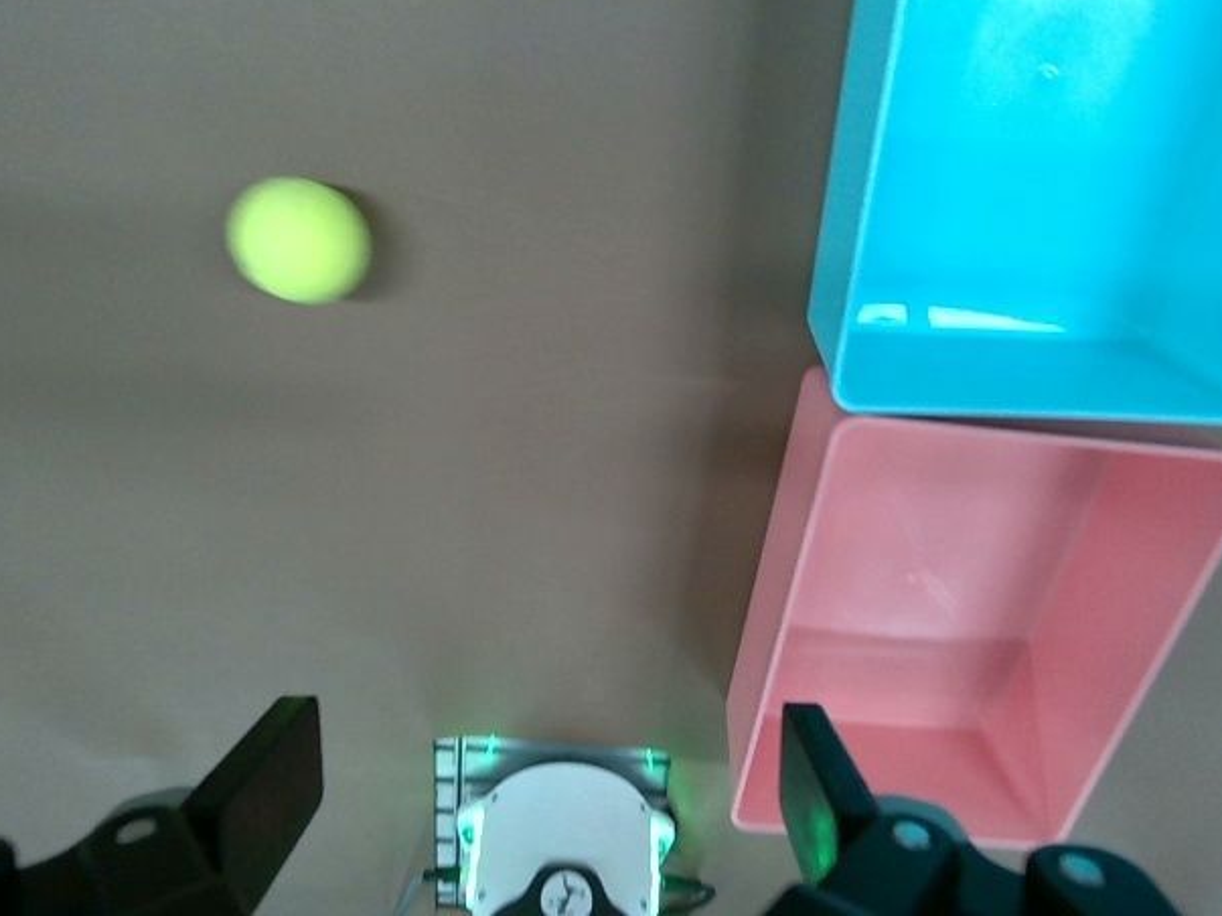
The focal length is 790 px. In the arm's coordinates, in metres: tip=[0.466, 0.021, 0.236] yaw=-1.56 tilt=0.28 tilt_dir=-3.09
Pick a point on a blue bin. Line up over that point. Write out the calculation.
Blue bin: pixel (1030, 169)
Where the gripper would land: (578, 321)
Offset right in the picture ~ 0.251 m
Offset up in the picture ~ 0.086 m
Picture right, in the arm's axes = (cos(yaw), sin(yaw)) = (cos(-1.56), sin(-1.56)) = (0.011, -1.000)
Picture up, in the arm's axes = (-sin(yaw), cos(yaw)) = (1.000, 0.011)
Move = offset right * picture right + offset up * picture up = 0.251 * (0.011, -1.000) + 0.086 * (1.000, 0.011) = (0.089, -0.250) m
Goal = tip + move = (0.466, 0.021) + (0.089, -0.250) = (0.555, -0.229) m
Distance to move = sqrt(0.089**2 + (-0.250)**2) = 0.265 m
Lined up to begin with (within 0.02 m)? 0.265 >= 0.02, so no
